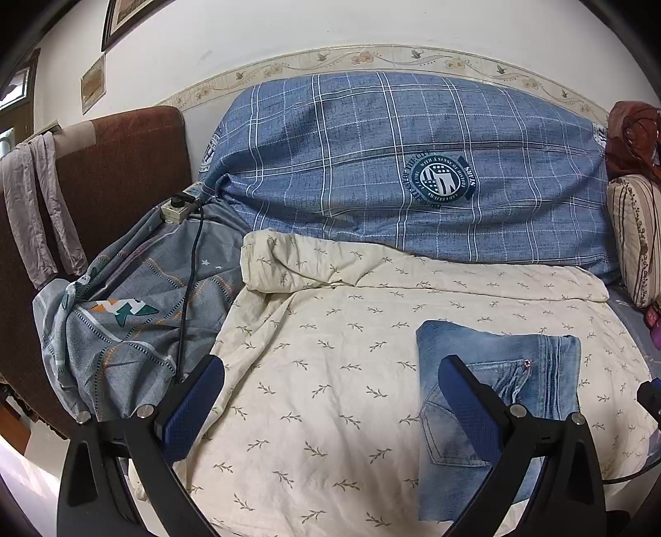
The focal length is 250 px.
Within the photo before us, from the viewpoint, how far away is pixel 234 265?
0.454 meters

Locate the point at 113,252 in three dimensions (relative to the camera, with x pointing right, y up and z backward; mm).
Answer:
(-368, 55, -313)

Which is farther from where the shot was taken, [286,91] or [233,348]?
[286,91]

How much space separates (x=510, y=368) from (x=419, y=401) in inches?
4.42

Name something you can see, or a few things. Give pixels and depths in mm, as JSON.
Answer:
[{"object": "power strip", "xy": [178, 206], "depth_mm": 490}, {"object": "blue plaid quilt", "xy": [393, 165], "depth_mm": 481}, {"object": "grey patterned cover", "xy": [123, 322], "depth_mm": 254}]

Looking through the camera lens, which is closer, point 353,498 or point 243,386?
point 353,498

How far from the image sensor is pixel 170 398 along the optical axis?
71 mm

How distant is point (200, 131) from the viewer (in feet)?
2.526

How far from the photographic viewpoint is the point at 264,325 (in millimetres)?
377

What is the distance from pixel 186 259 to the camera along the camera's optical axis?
40.7 cm

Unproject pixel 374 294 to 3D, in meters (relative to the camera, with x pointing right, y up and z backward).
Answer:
(0.078, -0.018, -0.443)

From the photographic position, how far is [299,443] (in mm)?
238

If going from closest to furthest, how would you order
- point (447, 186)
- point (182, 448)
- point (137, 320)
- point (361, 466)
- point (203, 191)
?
1. point (182, 448)
2. point (361, 466)
3. point (137, 320)
4. point (447, 186)
5. point (203, 191)

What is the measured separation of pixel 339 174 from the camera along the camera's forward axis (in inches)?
19.87

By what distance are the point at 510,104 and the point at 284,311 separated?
2.284ft

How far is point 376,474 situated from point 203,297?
34.0cm

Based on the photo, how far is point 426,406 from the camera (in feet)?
0.730

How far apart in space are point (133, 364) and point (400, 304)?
405mm
